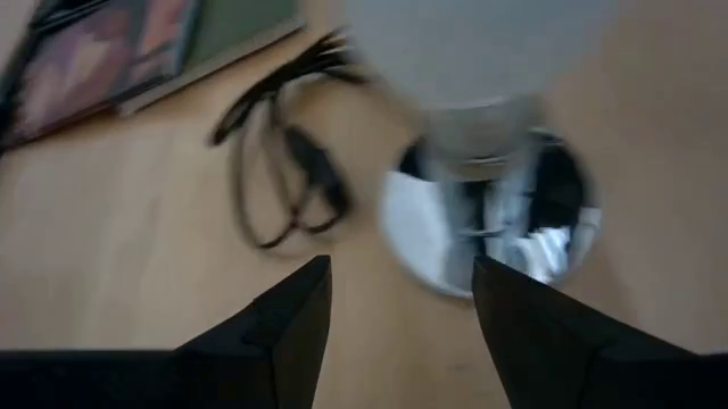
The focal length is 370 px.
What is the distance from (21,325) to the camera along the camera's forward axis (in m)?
0.26

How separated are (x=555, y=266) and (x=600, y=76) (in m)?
0.13

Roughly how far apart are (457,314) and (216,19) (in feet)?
1.03

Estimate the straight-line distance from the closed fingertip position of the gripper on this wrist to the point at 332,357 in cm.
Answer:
10.1

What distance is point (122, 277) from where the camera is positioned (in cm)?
25.0

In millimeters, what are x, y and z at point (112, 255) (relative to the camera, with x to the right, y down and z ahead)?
(-183, 36, 262)

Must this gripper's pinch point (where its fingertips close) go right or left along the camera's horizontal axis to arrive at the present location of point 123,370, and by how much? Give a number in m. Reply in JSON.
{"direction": "left", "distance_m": 0.033}

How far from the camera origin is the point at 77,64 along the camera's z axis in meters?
0.36

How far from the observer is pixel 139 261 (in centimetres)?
25.3

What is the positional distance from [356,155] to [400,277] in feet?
0.29

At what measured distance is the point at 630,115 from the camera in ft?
0.66

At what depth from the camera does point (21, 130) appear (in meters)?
0.35

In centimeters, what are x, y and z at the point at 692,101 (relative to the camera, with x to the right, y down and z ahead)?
(17.5, -5.6, 19.6)

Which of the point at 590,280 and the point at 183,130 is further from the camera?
the point at 183,130

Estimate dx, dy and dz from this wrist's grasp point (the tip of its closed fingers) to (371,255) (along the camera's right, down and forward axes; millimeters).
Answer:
(-8, 9, 98)

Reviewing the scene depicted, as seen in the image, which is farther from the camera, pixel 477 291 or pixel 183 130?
pixel 183 130

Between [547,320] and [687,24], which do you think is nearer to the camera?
[547,320]

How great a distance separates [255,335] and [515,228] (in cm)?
15.1

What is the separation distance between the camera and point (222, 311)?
218 mm

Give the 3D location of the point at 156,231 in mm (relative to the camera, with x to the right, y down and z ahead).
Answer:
(-150, 18, 261)

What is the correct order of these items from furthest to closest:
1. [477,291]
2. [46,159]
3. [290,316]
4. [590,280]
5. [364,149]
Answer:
[46,159], [364,149], [590,280], [477,291], [290,316]

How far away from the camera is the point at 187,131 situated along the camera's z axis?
0.30 m

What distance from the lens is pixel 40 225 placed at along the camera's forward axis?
29.9 centimetres

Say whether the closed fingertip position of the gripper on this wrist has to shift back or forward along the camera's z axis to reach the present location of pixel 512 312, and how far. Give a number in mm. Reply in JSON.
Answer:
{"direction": "back", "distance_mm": 28}

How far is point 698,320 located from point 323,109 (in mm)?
239

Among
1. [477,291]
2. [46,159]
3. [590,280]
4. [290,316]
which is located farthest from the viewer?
[46,159]
